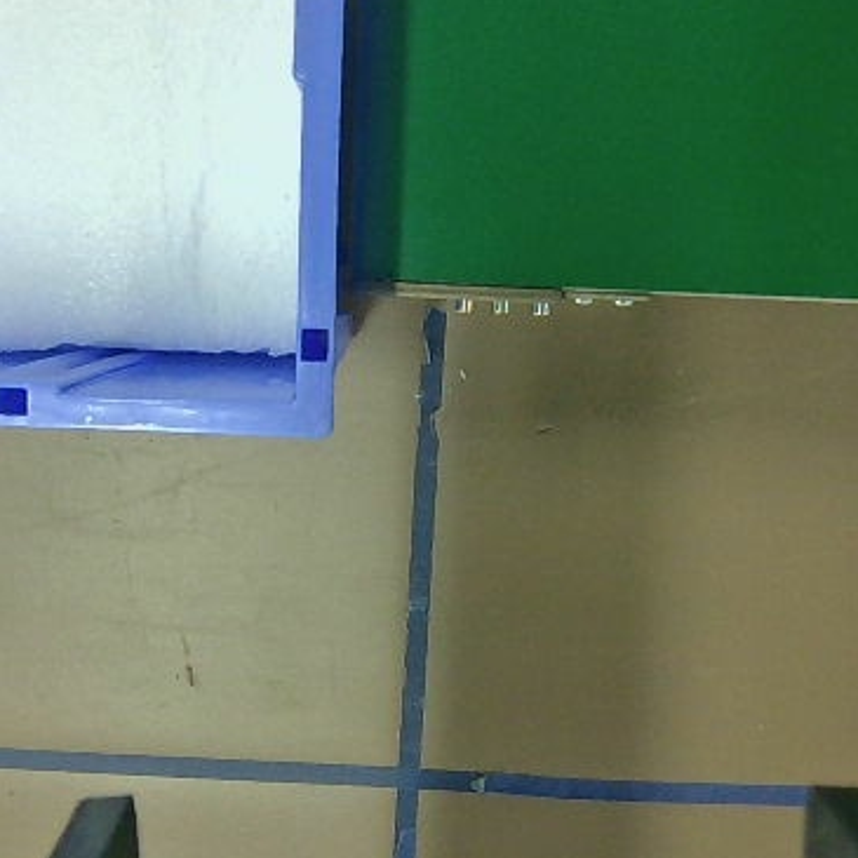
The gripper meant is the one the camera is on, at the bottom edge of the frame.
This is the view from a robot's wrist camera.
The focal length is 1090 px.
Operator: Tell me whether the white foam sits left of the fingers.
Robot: Yes
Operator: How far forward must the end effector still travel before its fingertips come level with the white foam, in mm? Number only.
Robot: 289
